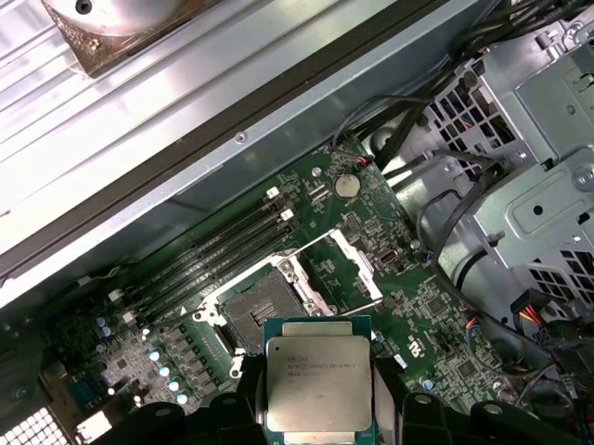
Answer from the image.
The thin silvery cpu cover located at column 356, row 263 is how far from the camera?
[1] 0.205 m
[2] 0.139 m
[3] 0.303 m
[3]
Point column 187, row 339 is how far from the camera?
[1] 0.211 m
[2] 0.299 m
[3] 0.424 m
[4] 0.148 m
[2]
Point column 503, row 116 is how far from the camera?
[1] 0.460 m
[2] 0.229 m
[2]
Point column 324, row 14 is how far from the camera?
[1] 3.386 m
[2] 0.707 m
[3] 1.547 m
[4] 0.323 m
[4]
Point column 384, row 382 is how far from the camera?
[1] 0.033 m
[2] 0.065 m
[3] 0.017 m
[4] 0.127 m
[4]
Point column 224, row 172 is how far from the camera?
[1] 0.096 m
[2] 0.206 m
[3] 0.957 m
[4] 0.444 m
[2]
